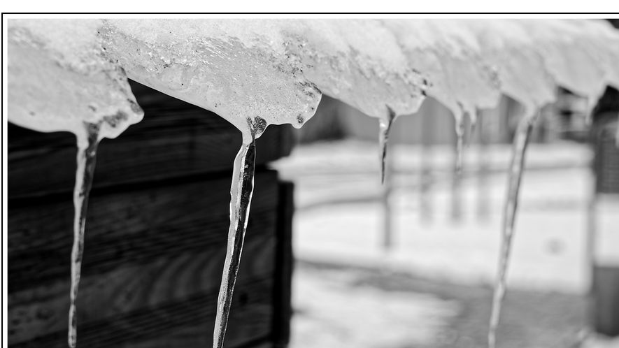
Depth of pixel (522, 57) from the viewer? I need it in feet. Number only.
6.0

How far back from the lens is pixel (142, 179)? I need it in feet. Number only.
5.6

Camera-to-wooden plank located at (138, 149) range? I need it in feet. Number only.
5.5

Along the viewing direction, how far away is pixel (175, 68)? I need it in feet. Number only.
4.7

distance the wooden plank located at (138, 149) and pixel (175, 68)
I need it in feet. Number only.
1.0

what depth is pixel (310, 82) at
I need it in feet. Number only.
4.9

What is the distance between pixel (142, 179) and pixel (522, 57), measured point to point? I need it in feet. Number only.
2.3

